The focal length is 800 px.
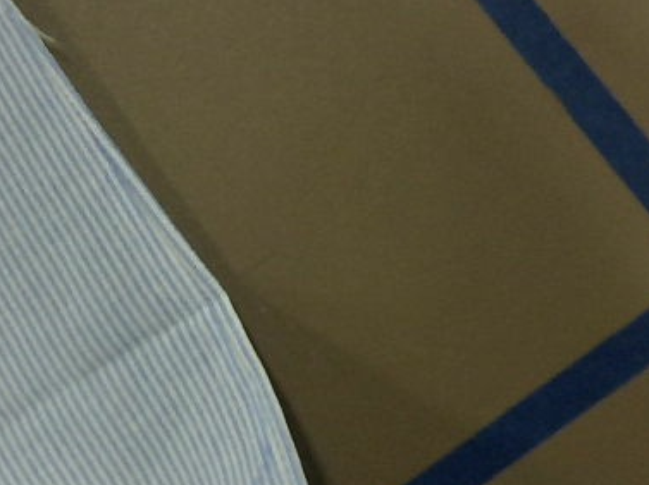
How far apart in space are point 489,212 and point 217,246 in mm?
64

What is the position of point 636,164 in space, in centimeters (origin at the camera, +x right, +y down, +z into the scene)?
(7.0, -1.8, 18.4)

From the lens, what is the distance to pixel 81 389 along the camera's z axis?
0.621ft

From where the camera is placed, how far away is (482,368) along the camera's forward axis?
0.187 m

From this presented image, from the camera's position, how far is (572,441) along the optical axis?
187 mm

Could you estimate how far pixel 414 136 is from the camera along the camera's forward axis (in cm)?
18.7

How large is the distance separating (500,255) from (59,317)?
106 mm

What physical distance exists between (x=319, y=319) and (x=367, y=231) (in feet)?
0.077

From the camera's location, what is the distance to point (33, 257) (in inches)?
7.50

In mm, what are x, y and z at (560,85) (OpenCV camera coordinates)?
(54, -36, 185)

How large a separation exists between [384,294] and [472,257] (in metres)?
0.022

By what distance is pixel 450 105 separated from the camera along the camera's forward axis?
18.6 cm

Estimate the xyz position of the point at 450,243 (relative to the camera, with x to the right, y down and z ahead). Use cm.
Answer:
(2.9, 0.0, 18.7)

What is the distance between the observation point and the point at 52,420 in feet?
0.620

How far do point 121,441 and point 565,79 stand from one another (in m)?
0.133

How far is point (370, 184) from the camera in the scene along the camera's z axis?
0.188 metres

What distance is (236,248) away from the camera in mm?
190

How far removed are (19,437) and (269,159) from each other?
3.55 inches
